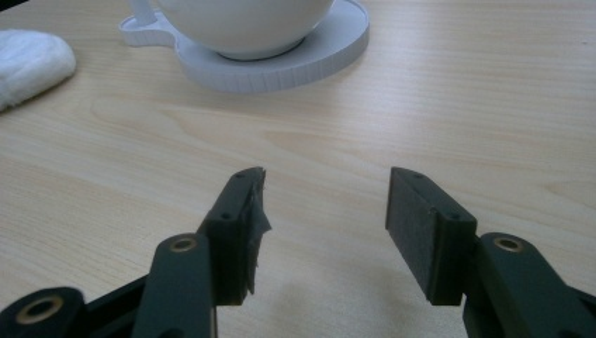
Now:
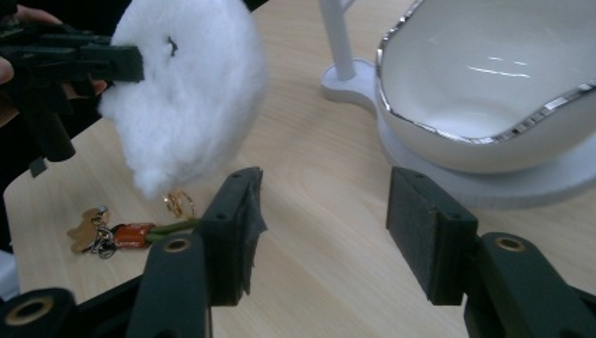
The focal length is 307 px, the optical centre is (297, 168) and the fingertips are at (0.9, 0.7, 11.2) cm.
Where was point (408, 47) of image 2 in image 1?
out of view
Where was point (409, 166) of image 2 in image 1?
[210, 70]
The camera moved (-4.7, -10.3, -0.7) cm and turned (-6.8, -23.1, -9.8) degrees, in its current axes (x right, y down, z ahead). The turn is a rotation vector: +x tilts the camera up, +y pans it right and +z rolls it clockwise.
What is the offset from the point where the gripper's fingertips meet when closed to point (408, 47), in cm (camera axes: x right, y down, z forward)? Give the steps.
In image 1: out of view, so can't triangulate
Estimated depth ≈ 22.3 cm
Right of the camera = (x − centre x) × depth ÷ focal length = (408 − 297) × 22.3 ÷ 307 = 8.1 cm
Down from the camera = (y − centre y) × depth ÷ focal length = (47 − 168) × 22.3 ÷ 307 = -8.8 cm
Offset = (right, down, depth) − fingertips = (8.1, -8.8, 22.3) − (0.9, 0.7, 11.2) = (7.2, -9.5, 11.1) cm
Would closing now pinch that exact spot? no
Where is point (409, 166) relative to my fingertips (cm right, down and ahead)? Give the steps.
In image 1: (210, 70)
Lens distortion: small
Without the rotation = (210, 70) rotated by (6.8, 23.1, 9.8) degrees = (356, 27)
Shift in y = 27 − 166 = -139 px
Pixels from centre = 27 − 168 = -141 px
Depth = (focal length × move down − pixels from centre × move ahead) ÷ shift = (307 × (-10.3) − (-141) × (-0.7)) ÷ (-139) = (-3162.1 − 98.7) ÷ (-139) = -3260.8 ÷ (-139) = 23.5 cm
Right of the camera = (x − centre x) × depth ÷ focal length = (409 − 297) × 23.5 ÷ 307 = 8.6 cm
Down from the camera = (y − centre y) × depth ÷ focal length = (166 − 168) × 23.5 ÷ 307 = -0.2 cm
Offset = (right, down, depth) − fingertips = (8.6, -0.2, 23.5) − (0.9, 0.7, 11.2) = (7.7, -0.9, 12.3) cm
Would closing now pinch that exact spot? no
